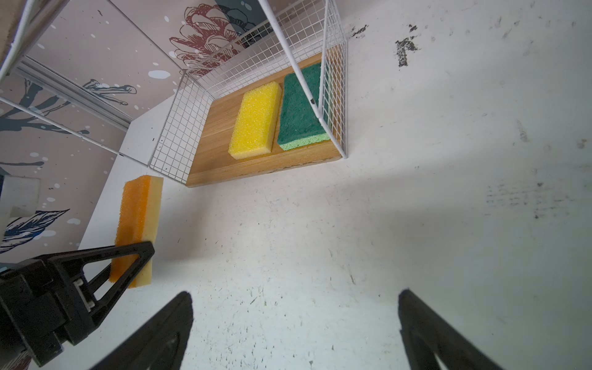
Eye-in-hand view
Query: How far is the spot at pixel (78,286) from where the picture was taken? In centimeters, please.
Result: about 17.3 cm
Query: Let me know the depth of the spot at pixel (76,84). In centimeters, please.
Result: about 63.9 cm
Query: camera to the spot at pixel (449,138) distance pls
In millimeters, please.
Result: about 207 mm
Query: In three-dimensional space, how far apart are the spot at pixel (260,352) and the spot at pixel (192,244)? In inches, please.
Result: about 7.4 in
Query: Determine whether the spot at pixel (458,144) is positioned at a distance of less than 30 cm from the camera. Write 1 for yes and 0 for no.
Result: 1
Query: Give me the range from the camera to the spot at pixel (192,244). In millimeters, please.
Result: about 334 mm
